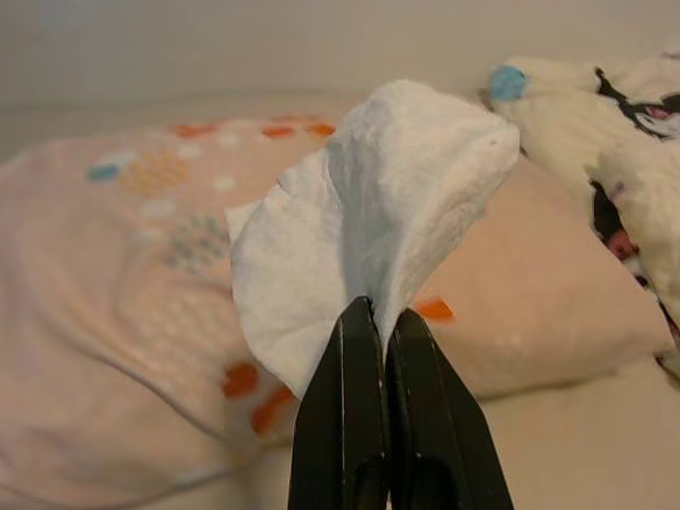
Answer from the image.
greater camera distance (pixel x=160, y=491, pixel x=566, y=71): pixel x=566, y=71
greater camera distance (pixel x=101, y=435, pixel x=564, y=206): pixel x=564, y=206
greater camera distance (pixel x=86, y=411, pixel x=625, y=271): pixel x=625, y=271
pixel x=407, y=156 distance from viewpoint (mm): 119
